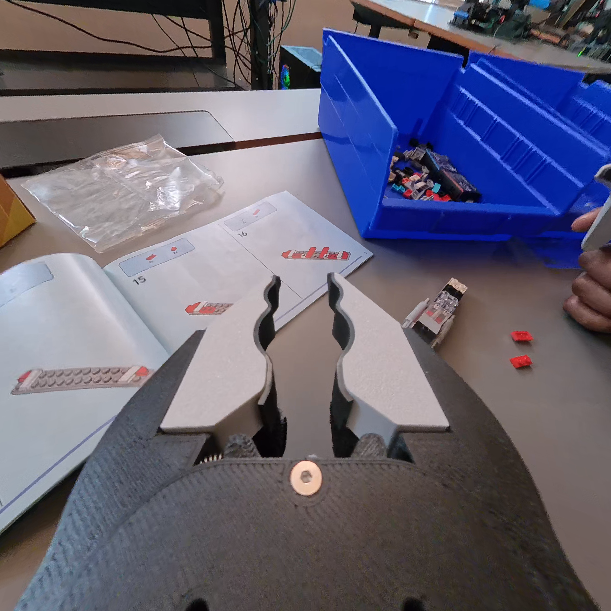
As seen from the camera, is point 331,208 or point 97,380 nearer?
point 97,380

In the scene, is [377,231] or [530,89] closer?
[377,231]

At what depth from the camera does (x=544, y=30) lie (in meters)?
2.65

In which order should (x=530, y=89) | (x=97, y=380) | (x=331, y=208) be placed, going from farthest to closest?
(x=530, y=89) → (x=331, y=208) → (x=97, y=380)

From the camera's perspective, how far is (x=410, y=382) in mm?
74

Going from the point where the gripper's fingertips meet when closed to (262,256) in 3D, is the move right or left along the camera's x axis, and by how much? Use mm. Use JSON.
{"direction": "left", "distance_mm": 39}

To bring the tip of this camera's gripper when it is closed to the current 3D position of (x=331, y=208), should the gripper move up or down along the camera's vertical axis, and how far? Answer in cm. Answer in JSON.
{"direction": "up", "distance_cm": 9.3}

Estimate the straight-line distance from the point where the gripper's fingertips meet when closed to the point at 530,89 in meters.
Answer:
0.55

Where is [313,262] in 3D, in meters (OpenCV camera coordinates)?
(0.008, -0.040, 0.237)

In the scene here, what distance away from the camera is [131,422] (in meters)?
0.06

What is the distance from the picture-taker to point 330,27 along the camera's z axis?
2.22 metres

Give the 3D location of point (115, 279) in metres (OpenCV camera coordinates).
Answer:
(-0.142, -0.019, 0.191)

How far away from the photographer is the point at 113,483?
5.3 cm

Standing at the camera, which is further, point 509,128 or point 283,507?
point 509,128

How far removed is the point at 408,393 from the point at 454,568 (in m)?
0.04

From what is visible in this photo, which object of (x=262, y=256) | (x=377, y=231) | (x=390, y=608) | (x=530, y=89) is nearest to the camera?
(x=390, y=608)

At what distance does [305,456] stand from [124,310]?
146mm

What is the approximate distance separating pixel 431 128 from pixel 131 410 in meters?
0.54

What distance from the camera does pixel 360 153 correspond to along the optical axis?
9.84 inches

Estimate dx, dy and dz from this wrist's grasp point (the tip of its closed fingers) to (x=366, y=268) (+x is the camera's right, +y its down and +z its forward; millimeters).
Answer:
(58, -19, 92)

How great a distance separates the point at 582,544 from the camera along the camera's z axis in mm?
146

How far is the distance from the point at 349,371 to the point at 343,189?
0.28 metres

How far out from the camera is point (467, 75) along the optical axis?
0.36 meters

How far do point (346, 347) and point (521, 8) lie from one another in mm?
2707

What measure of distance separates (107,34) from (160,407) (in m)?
2.22

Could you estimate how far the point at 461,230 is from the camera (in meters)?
0.25

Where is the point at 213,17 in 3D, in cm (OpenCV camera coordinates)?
(-53.3, -166.8, 148.4)
